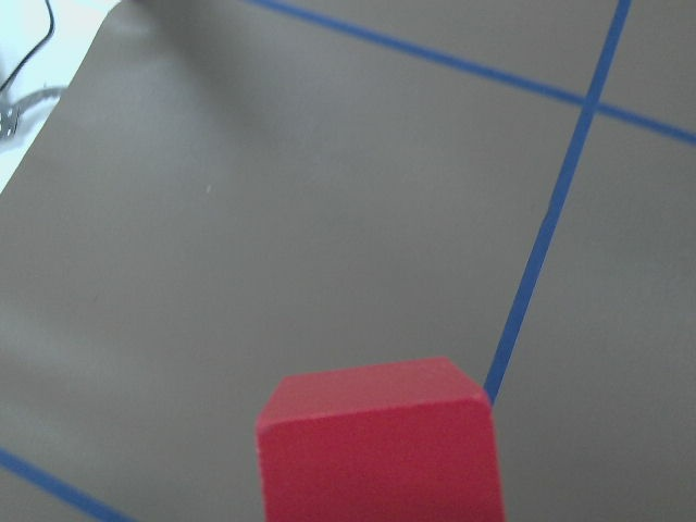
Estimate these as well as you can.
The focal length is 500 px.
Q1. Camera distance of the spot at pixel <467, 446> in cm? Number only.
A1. 8.4

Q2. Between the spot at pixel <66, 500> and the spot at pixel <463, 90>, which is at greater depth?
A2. spot at pixel <463, 90>

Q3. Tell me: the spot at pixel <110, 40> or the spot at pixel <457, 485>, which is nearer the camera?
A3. spot at pixel <457, 485>

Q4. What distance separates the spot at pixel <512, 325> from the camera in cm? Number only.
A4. 35.1

